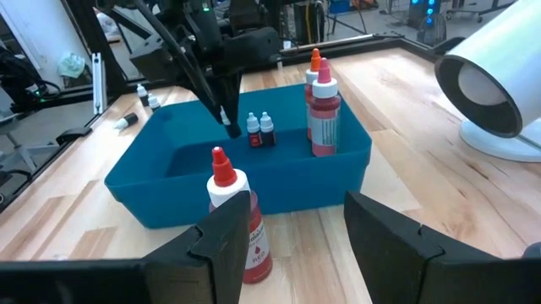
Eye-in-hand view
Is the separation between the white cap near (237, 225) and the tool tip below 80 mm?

yes

